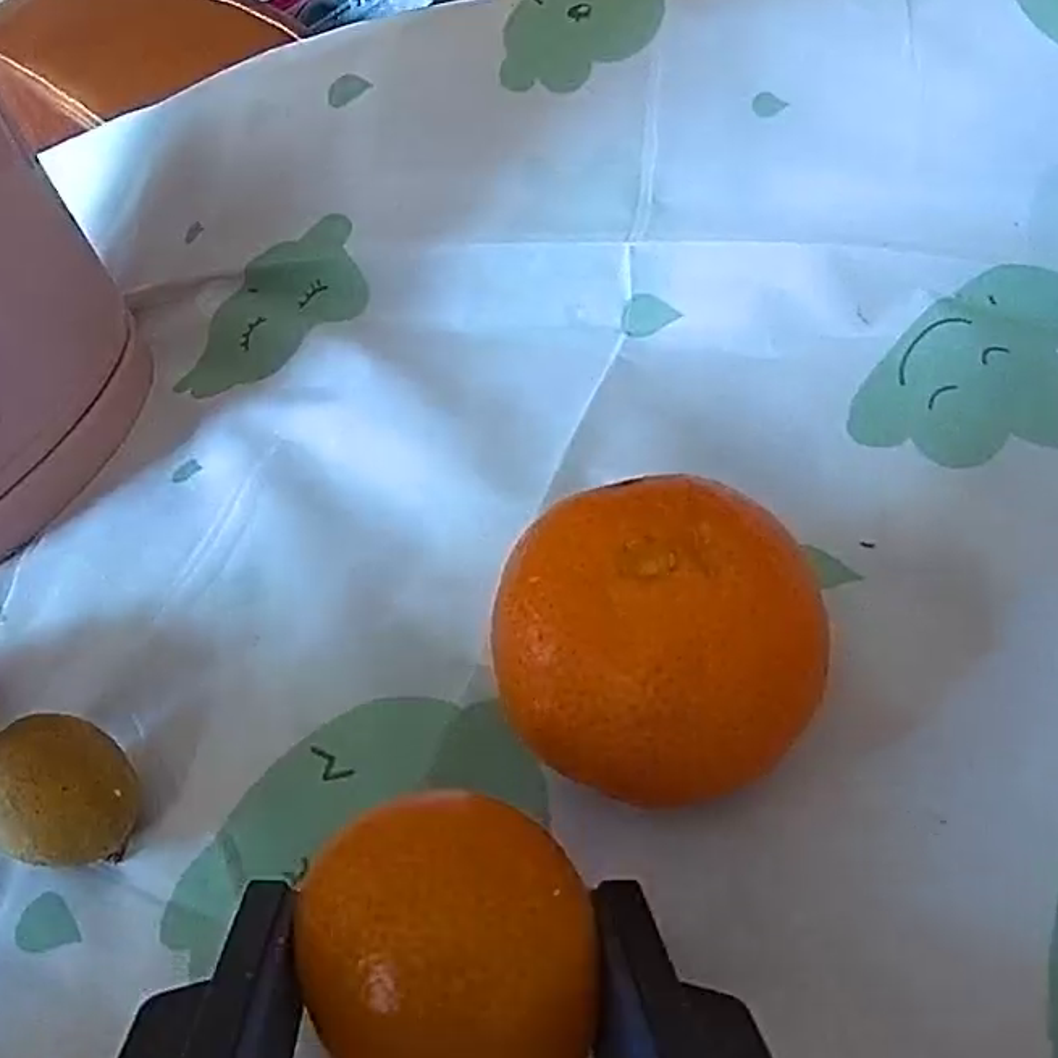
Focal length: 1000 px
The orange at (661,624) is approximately 44 mm in width.
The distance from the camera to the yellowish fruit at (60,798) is 147 mm.
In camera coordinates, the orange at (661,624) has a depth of 119 mm.
